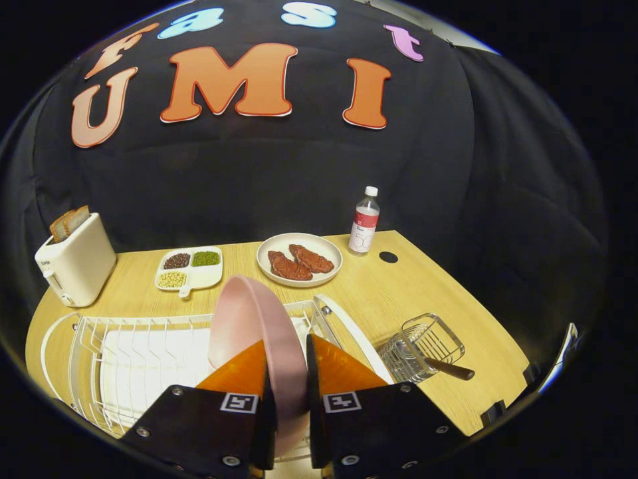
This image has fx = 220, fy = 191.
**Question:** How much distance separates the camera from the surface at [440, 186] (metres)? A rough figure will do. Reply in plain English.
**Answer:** Along the camera's viewing axis, the surface at [440, 186] is 0.72m out.

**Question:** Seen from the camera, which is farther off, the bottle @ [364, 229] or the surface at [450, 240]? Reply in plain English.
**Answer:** Of the two, the bottle @ [364, 229] and the surface at [450, 240], the farther is the surface at [450, 240].

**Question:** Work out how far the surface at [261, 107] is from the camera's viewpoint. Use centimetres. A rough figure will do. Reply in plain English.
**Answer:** Seen from the camera, the surface at [261, 107] lies at a depth of 45cm.

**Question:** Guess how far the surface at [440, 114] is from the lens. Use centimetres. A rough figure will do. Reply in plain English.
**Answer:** The surface at [440, 114] sits 57cm from the camera.

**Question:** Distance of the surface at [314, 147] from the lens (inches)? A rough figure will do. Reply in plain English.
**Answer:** In this image, the depth of the surface at [314, 147] is roughly 22in.

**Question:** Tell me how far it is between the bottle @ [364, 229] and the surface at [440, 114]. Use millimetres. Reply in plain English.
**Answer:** Measured point to point, the bottle @ [364, 229] and the surface at [440, 114] are 611mm apart.

